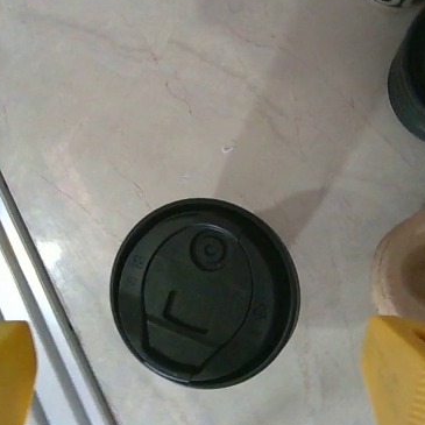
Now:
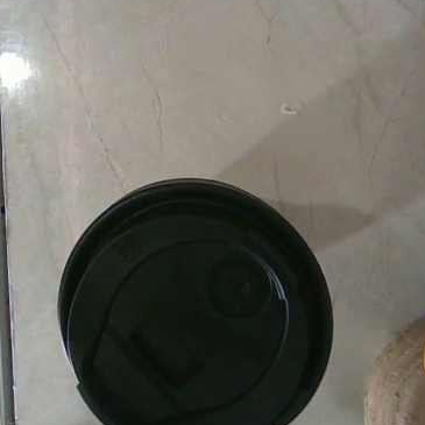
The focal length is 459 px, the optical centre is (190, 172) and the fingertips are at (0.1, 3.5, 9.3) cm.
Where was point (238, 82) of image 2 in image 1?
[184, 148]
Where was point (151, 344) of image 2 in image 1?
[177, 312]
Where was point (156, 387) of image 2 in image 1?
[193, 338]
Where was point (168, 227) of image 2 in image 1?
[153, 237]
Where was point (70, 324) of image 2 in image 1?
[123, 324]
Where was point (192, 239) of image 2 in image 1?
[169, 235]
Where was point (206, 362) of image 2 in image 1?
[213, 307]
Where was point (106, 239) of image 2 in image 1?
[122, 266]
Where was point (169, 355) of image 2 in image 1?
[191, 314]
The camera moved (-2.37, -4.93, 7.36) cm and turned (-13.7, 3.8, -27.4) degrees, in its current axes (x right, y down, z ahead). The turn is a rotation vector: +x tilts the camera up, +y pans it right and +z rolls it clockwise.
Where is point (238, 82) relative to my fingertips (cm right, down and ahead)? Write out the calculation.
Match in image 1: (184, 148)
Lens distortion: small
Corrected for the turn = (184, 148) rotated by (13.7, -3.8, 27.4) degrees = (193, 31)
Disparity in y = 31 - 82 = -51 px
Pixels from centre = 31 - 172 = -141 px
Depth = (focal length * move down - pixels from centre * move ahead) / disparity = (459 * (-4.93) - (-141) * 7.36) / (-51) = (-2262.87 - (-1037.76)) / (-51) = -1225.11 / (-51) = 24.0 cm
Right of the camera = (x - centre x) * depth / focal length = (238 - 190) * 24.0 / 459 = 2.5 cm
Down from the camera = (y - centre y) * depth / focal length = (82 - 172) * 24.0 / 459 = -4.7 cm
Offset = (right, down, depth) - fingertips = (2.5, -4.7, 24.0) - (0.1, 3.5, 9.3) = (2.4, -8.2, 14.7) cm
Between the fingers? no
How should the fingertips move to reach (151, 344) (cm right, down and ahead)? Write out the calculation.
Match in image 1: (177, 312)
Lens distortion: small
Corrected for the turn = (177, 312) rotated by (13.7, -3.8, 27.4) degrees = (113, 175)
Disparity in y = 175 - 344 = -169 px
Pixels from centre = 175 - 172 = 3 px
Depth = (focal length * move down - pixels from centre * move ahead) / disparity = (459 * (-4.93) - 3 * 7.36) / (-169) = (-2262.87 - 22.08) / (-169) = -2284.95 / (-169) = 13.5 cm
Right of the camera = (x - centre x) * depth / focal length = (151 - 190) * 13.5 / 459 = -1.1 cm
Down from the camera = (y - centre y) * depth / focal length = (344 - 172) * 13.5 / 459 = 5.1 cm
Offset = (right, down, depth) - fingertips = (-1.1, 5.1, 13.5) - (0.1, 3.5, 9.3) = (-1.2, 1.6, 4.2) cm
Between the fingers? no
